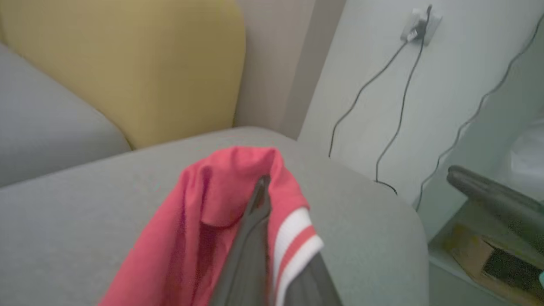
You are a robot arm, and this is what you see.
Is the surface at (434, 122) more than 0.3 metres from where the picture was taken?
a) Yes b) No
a) Yes

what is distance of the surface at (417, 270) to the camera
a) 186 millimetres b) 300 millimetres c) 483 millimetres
b) 300 millimetres

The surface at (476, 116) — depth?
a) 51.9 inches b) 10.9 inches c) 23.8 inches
c) 23.8 inches

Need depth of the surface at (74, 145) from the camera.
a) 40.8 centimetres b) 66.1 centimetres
a) 40.8 centimetres

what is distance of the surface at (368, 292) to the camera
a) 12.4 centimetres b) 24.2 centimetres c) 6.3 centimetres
b) 24.2 centimetres

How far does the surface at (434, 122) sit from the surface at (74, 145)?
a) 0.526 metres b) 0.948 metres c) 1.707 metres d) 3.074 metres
b) 0.948 metres

